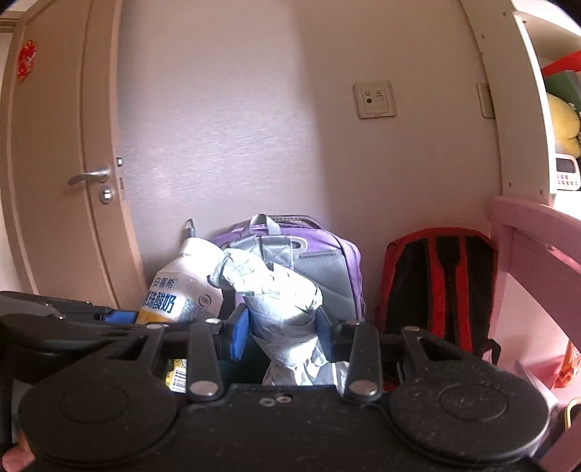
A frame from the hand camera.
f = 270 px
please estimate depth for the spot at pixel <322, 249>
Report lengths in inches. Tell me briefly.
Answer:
The depth of the spot at pixel <322, 249> is 17.2 inches.
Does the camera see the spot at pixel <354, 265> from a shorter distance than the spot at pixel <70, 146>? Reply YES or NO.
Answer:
YES.
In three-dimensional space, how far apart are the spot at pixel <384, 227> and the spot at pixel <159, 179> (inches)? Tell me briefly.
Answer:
Going straight from the spot at pixel <384, 227> to the spot at pixel <159, 179> covers 24.3 inches.
